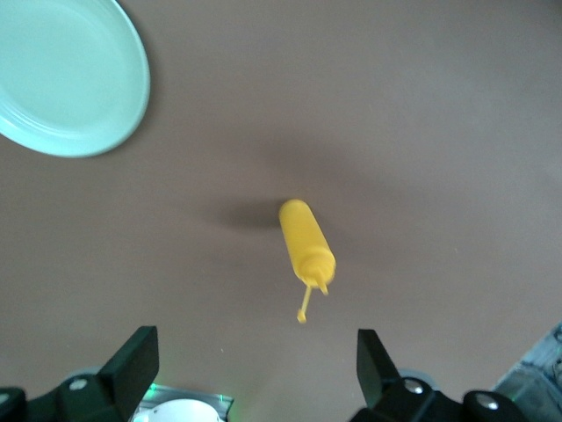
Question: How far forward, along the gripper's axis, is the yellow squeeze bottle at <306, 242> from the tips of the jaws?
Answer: Roughly 230 mm

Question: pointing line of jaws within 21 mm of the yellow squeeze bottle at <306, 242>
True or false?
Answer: False

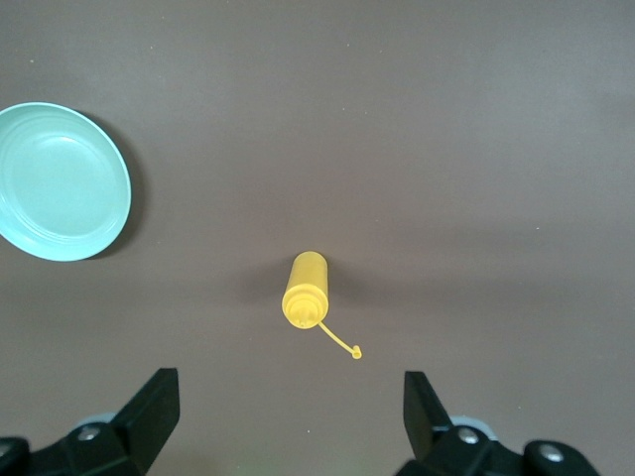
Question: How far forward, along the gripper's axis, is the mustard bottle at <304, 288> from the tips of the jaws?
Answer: Roughly 223 mm

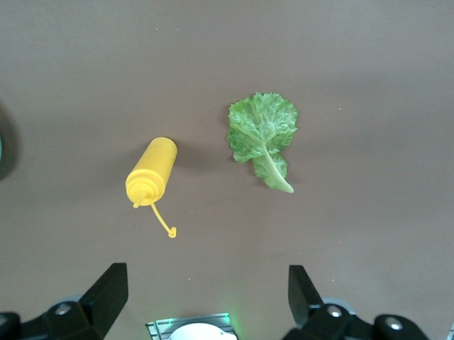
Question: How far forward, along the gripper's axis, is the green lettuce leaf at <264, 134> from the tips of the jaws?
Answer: Roughly 281 mm

